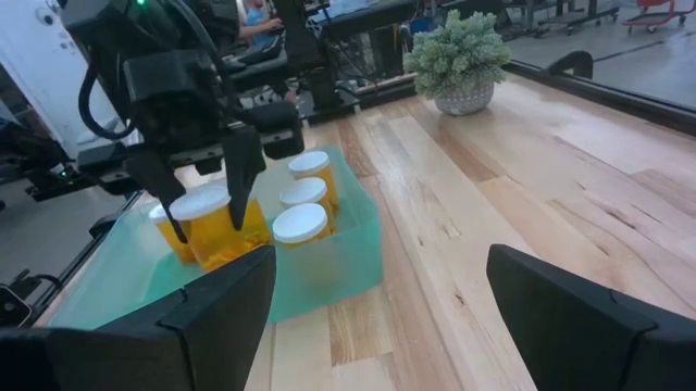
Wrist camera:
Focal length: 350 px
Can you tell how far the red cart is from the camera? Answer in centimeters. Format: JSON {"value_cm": 346.2}
